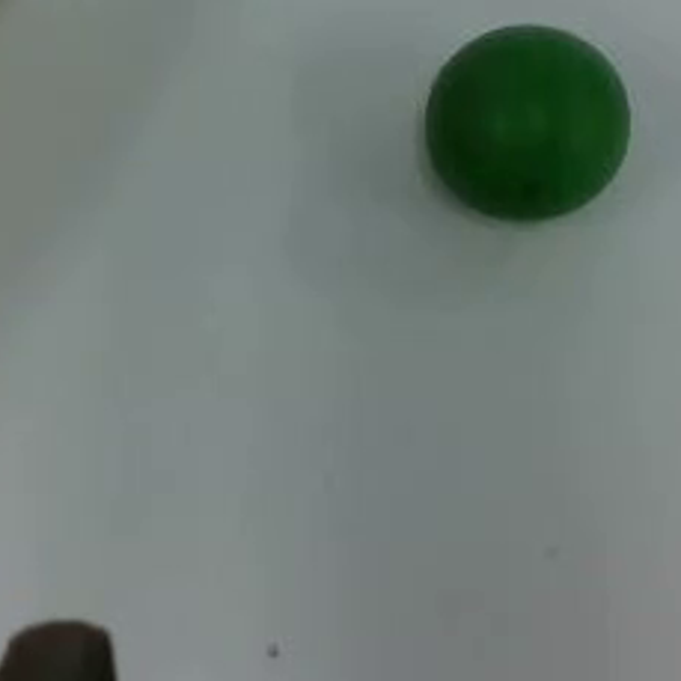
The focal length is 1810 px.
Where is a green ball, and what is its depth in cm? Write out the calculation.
Position in the image: (527, 120)
Endpoints: (423, 123), (631, 123)
Size in pixels = 631 - 423 = 208 px
True size ≈ 4.5 cm
Distance from the camera = focal length · true size / size in pixels = 1810 · 4.5 / 208 = 39.2 cm
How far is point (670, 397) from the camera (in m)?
0.394
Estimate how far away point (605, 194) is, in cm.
41.3
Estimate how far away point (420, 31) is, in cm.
43.0
